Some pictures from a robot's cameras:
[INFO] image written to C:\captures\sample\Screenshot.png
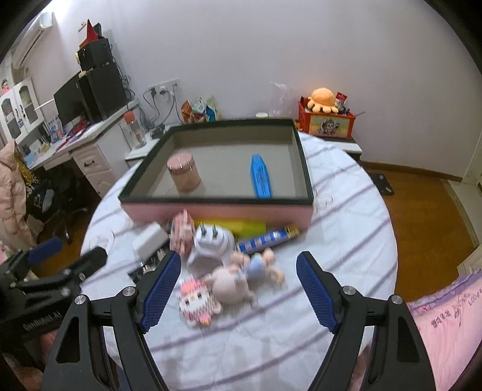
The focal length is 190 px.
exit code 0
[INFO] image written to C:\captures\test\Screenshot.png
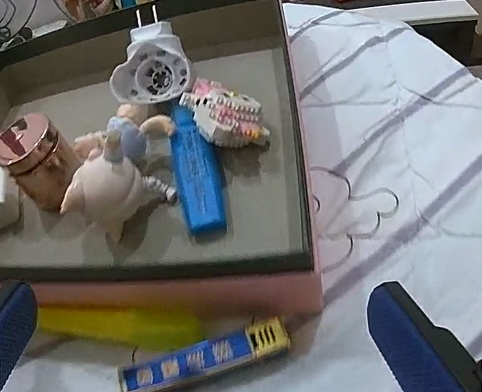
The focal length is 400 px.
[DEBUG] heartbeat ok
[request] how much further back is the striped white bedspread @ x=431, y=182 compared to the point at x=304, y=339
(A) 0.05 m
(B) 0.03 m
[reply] (B) 0.03 m
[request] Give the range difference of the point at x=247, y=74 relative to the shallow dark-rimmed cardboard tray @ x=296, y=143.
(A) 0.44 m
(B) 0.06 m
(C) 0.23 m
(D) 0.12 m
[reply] (D) 0.12 m
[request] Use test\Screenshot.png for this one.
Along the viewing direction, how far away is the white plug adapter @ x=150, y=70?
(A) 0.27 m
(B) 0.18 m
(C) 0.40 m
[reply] (A) 0.27 m
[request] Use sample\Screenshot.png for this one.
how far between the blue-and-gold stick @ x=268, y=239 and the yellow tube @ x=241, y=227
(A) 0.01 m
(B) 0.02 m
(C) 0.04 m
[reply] (C) 0.04 m
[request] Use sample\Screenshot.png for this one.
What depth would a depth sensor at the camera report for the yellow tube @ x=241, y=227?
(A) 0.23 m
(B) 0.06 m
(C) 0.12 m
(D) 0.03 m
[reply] (A) 0.23 m
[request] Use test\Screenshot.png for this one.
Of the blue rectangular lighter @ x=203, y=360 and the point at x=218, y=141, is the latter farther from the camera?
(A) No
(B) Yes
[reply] (B) Yes
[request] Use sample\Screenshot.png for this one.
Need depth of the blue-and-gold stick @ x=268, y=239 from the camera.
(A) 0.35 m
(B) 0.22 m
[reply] (B) 0.22 m
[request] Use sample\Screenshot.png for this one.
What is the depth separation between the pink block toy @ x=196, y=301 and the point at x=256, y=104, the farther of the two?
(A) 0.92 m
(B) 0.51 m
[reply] (A) 0.92 m
